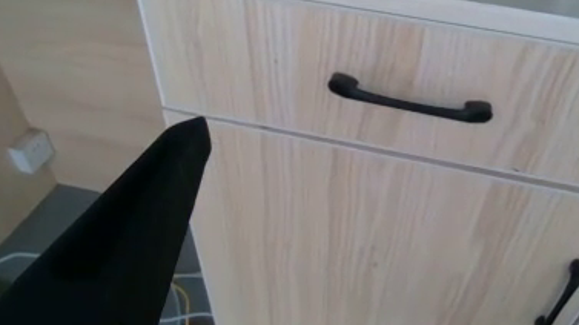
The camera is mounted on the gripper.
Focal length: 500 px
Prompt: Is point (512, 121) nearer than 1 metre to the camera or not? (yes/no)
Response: yes

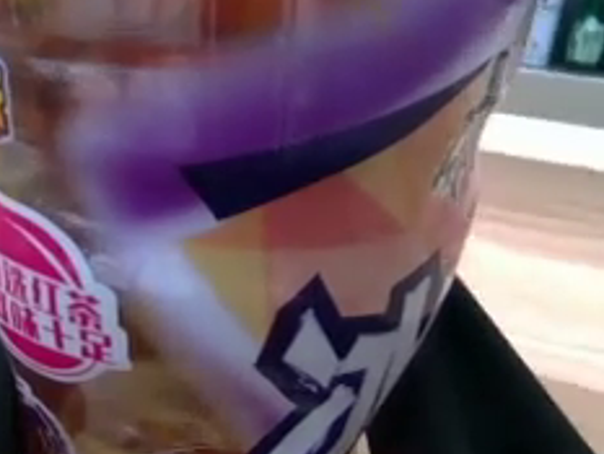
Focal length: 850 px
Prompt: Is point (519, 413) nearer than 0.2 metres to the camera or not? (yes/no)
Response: yes

